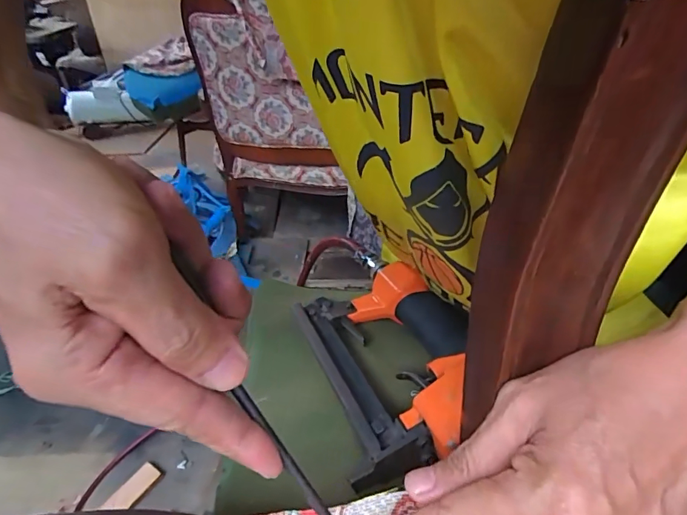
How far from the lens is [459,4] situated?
0.623 ft

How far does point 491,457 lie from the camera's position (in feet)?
0.63

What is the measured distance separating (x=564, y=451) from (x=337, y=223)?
7.020 feet

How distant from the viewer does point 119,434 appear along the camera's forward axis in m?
1.24

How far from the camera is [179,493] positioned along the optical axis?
1.10 meters

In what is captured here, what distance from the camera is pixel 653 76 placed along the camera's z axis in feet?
0.46

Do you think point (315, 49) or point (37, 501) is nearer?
point (315, 49)

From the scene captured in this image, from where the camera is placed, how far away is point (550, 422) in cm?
17.6

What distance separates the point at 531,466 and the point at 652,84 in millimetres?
140

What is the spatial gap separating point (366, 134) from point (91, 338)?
19.7cm

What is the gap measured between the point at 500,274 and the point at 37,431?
1489 millimetres

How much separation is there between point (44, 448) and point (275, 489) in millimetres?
1213

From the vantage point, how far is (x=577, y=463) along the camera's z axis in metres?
0.16

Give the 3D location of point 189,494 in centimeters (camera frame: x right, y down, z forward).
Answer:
(-38.3, 58.8, 110.4)

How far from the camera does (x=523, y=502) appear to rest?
0.531 ft

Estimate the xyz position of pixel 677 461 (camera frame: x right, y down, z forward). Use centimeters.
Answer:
(12.6, 7.7, 16.7)

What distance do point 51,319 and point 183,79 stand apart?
2.55m

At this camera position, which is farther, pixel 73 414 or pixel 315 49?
pixel 73 414

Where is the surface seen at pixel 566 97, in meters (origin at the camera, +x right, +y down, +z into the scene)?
(0.077, -0.055, 0.153)

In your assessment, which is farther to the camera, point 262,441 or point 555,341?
point 555,341

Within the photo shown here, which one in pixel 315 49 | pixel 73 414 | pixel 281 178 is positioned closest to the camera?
pixel 315 49

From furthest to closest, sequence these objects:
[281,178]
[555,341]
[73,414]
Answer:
[281,178] > [73,414] > [555,341]

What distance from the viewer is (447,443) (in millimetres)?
284
